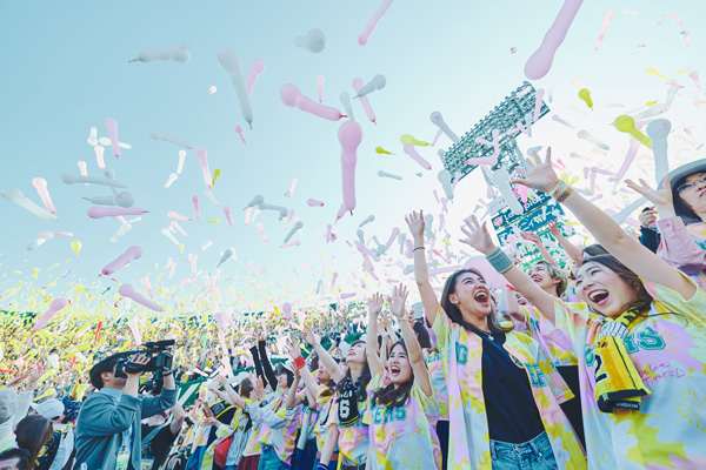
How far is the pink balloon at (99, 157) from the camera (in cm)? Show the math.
Opposite edges: (98, 145), (103, 169)
True span ≈ 35.0 cm
Span in pixels = √((103 − 98)² + (169 − 145)²) = 25 px
Focal length ≈ 310 px
Depth = focal length × true span / span in pixels = 310 × 35.0 / 25 = 434.0 cm
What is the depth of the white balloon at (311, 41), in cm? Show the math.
Opposite edges: (293, 41), (325, 41)
True span ≈ 30.1 cm
Span in pixels = 325 − 293 = 32 px
Depth = focal length × true span / span in pixels = 310 × 30.1 / 32 = 291.6 cm
